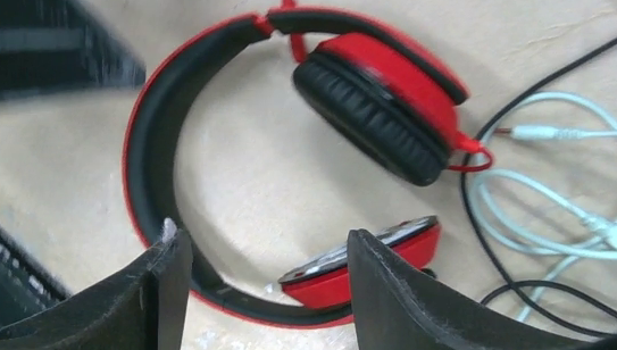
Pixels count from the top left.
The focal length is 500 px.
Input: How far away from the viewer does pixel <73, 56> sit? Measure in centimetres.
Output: 19.9
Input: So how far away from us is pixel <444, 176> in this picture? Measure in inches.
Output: 11.6
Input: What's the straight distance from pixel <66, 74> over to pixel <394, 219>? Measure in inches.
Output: 7.6
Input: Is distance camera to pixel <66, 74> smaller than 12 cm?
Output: No
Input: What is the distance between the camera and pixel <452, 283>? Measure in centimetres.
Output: 29.3
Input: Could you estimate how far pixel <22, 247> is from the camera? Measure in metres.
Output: 0.338
